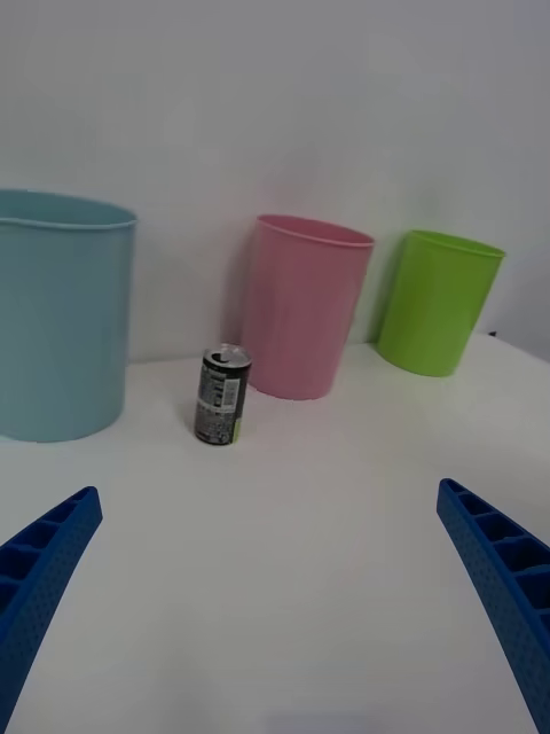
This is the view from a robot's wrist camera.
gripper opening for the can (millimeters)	49
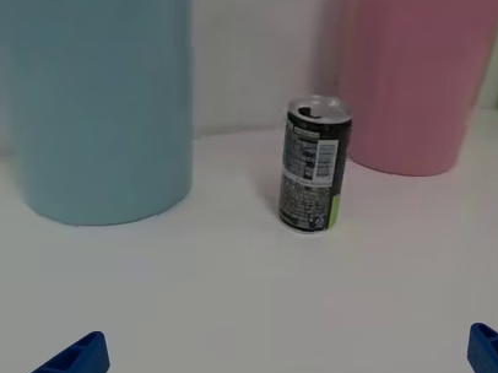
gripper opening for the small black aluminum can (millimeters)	50
